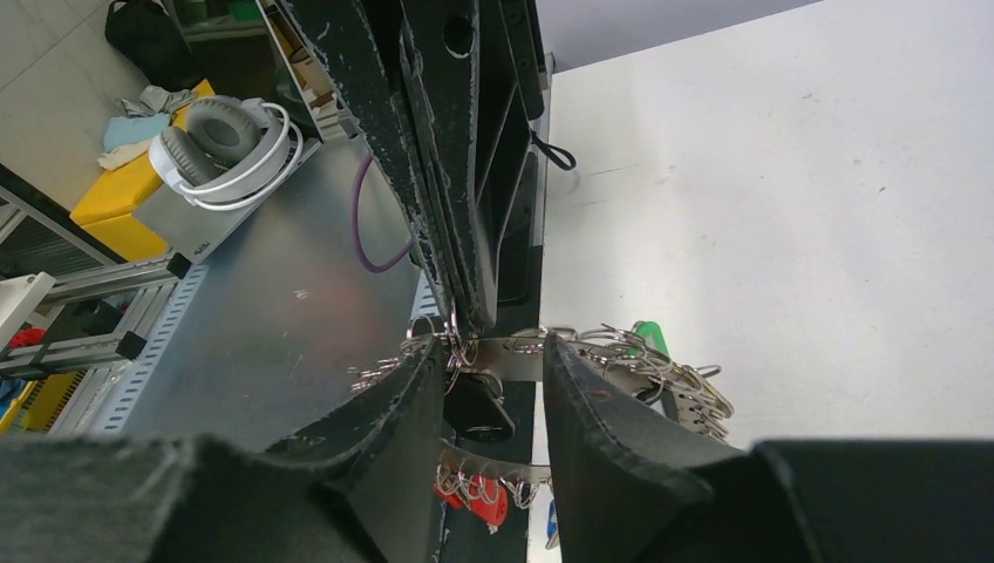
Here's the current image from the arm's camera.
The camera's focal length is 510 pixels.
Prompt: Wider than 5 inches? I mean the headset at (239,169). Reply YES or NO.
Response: YES.

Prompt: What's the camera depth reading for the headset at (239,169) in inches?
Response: Approximately 25.6 inches.

